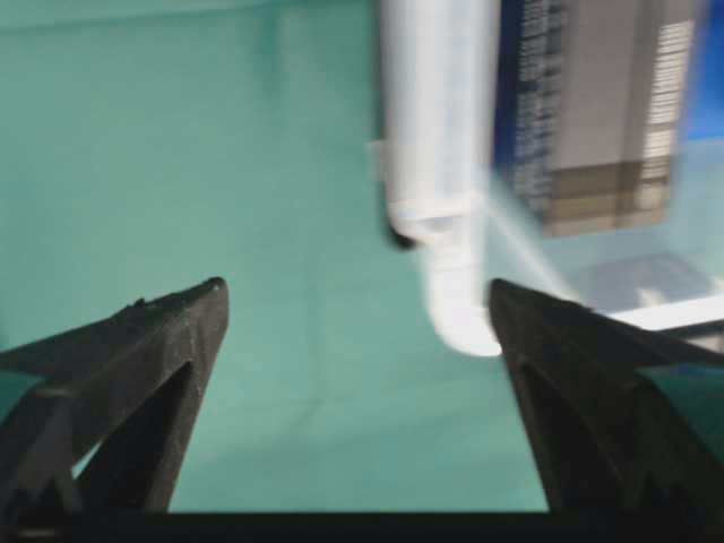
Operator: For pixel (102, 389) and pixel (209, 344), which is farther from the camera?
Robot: pixel (209, 344)
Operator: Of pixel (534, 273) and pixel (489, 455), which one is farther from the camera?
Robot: pixel (489, 455)
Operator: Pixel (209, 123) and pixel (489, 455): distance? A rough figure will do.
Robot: about 30 cm
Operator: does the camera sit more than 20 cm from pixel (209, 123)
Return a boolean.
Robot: true
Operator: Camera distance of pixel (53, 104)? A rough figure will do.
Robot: about 36 cm
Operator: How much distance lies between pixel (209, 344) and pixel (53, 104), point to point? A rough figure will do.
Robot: about 26 cm
